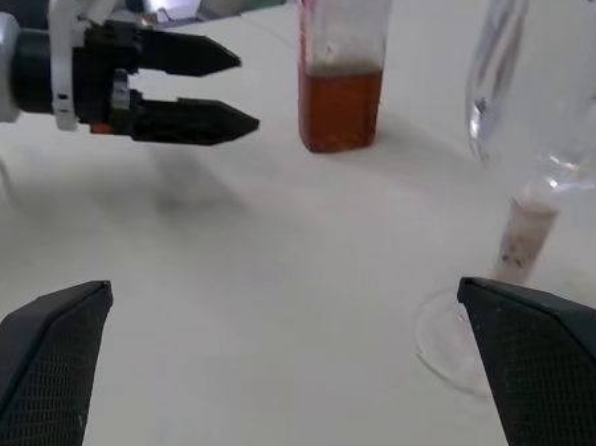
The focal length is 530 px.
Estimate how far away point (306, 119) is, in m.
0.383
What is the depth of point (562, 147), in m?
0.154
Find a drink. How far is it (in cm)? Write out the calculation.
Pixel: (339, 105)
Endpoints: (299, 111), (376, 111)
Size in the image = 376 - 299 = 77 px
Real size: about 5.6 cm
Depth = focal length * real size / size in the image = 530 * 5.6 / 77 = 38.5 cm
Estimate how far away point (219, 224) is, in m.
0.326
